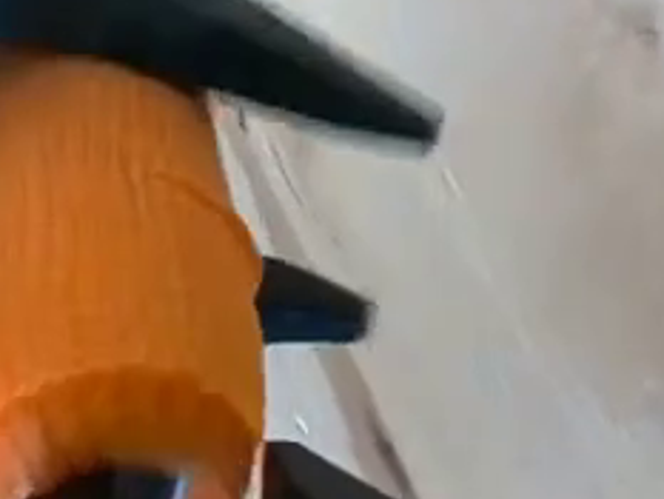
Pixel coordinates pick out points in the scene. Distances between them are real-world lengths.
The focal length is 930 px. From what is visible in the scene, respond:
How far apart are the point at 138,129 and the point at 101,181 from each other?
1.2 centimetres

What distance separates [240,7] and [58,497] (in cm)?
8.2

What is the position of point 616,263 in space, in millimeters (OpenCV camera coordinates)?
(54, 3, 200)

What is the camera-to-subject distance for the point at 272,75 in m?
0.137

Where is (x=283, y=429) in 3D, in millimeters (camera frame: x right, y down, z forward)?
(-13, 47, 241)

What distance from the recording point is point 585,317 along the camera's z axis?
0.202m

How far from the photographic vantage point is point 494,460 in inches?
8.11

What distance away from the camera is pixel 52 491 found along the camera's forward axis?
0.082 m

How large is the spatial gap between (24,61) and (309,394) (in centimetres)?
13.2

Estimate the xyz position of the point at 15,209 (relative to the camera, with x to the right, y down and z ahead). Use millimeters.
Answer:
(-38, -5, 109)

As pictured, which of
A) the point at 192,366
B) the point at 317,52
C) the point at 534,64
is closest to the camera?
the point at 192,366

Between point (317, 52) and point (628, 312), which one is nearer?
point (317, 52)

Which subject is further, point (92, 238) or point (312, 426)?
point (312, 426)

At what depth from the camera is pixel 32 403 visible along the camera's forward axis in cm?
8.8

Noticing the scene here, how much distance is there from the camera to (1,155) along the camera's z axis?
0.383 ft

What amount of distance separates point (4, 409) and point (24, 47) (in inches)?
2.51

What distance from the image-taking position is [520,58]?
8.80 inches

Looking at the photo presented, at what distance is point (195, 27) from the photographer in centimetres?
13.2

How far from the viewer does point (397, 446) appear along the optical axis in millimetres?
220

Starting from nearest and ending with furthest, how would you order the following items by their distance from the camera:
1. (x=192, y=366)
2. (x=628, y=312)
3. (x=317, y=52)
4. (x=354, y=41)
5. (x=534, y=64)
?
(x=192, y=366) < (x=317, y=52) < (x=628, y=312) < (x=534, y=64) < (x=354, y=41)

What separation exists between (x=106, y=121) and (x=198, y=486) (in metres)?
0.052

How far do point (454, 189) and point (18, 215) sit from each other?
0.135 metres

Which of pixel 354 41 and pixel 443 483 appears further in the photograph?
pixel 354 41
